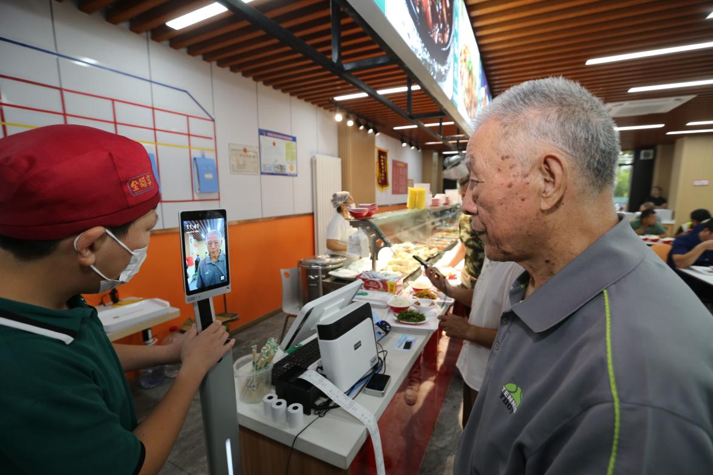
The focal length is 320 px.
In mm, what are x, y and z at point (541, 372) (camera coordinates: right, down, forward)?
(423, 310, 723)

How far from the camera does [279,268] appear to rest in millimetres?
5527

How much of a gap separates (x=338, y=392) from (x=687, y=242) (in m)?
6.04

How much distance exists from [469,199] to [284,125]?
517cm

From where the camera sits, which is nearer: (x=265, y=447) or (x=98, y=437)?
(x=98, y=437)

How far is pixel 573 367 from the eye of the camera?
638 mm

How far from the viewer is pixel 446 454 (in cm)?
250

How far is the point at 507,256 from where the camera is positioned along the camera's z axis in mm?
867

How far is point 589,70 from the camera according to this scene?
15.4ft

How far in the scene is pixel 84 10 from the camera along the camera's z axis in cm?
292

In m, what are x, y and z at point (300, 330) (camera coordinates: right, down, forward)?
(-0.28, 0.46, 1.58)

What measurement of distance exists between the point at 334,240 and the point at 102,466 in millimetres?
3758

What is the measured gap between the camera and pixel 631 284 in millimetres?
647

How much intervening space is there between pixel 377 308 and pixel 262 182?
338cm

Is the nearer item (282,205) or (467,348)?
(467,348)

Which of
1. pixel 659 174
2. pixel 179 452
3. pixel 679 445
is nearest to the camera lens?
pixel 679 445

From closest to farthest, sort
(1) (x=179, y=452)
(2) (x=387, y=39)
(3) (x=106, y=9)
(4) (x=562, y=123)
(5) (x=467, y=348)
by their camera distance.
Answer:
(4) (x=562, y=123) → (2) (x=387, y=39) → (5) (x=467, y=348) → (1) (x=179, y=452) → (3) (x=106, y=9)

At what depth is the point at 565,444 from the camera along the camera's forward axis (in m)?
0.59

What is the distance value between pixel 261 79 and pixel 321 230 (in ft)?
9.43

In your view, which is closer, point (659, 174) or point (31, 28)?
point (31, 28)

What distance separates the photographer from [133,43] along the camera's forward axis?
3338mm

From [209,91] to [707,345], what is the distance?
4927 mm

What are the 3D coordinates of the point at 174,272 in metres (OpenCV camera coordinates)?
(-2.19, 0.42, 3.80)
